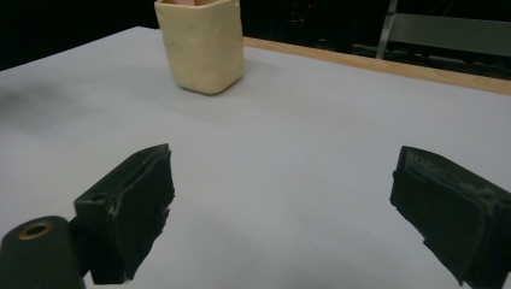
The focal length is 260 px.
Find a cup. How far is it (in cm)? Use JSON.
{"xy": [201, 42], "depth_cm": 30.0}
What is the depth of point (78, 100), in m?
0.362
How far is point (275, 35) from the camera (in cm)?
157.0
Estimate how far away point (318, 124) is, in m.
0.290
